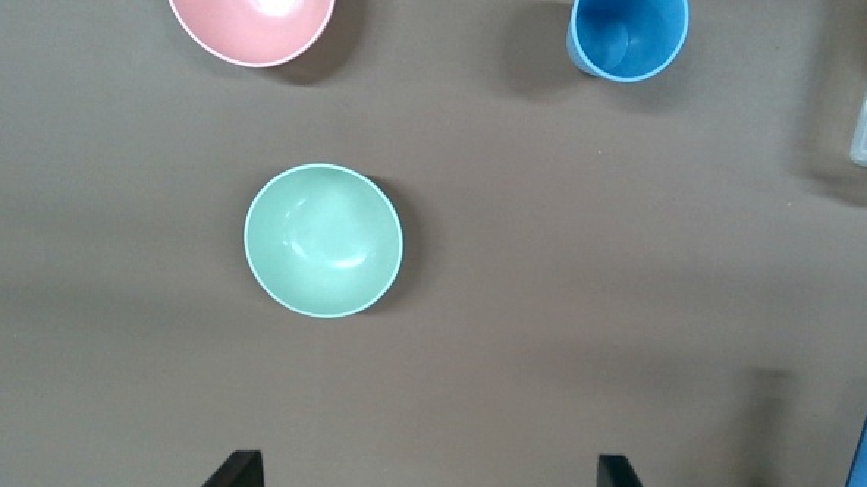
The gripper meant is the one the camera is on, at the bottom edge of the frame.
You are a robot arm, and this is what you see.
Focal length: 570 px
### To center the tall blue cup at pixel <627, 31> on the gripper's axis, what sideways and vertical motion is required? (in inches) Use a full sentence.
Aligning the claw with the tall blue cup at pixel <627, 31> in gripper coordinates takes 5.9 inches right and 8.7 inches up.

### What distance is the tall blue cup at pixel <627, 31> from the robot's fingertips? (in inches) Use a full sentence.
The tall blue cup at pixel <627, 31> sits 17.6 inches from the gripper's fingertips.

